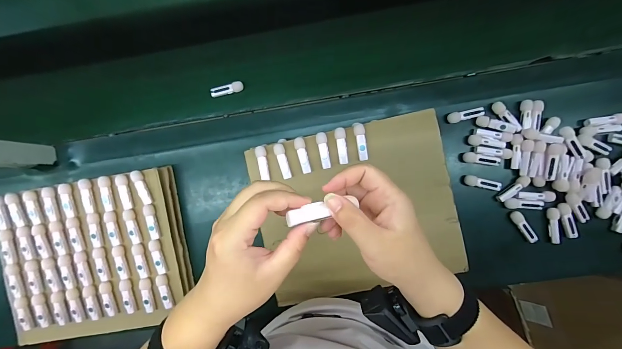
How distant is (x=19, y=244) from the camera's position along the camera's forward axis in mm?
560

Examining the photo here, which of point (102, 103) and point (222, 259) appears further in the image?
point (102, 103)

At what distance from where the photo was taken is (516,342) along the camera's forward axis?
0.920 feet

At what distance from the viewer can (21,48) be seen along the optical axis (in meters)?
0.61

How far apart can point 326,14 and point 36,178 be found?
692mm

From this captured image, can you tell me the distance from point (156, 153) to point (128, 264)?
218 millimetres

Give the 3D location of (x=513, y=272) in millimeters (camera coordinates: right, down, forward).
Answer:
(394, 190, 570)

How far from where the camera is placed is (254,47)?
0.58 meters

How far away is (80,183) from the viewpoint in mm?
549

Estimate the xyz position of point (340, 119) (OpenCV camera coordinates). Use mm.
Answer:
(59, -109, 579)

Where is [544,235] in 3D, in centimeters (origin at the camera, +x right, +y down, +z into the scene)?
(43.7, 11.4, 54.8)

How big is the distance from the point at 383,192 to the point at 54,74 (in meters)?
0.76

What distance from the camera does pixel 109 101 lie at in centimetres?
63.7

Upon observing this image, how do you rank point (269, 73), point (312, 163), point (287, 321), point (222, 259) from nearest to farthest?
point (222, 259) < point (287, 321) < point (312, 163) < point (269, 73)

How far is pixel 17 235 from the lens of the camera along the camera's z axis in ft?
1.84

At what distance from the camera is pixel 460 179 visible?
0.57 meters

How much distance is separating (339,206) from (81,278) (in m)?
0.59

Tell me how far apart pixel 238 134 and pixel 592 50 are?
0.70 meters

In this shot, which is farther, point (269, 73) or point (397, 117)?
point (269, 73)

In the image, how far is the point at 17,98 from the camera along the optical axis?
2.064 ft

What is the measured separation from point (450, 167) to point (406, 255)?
15.71 inches

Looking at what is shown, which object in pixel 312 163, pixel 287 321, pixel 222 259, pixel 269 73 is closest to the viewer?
pixel 222 259
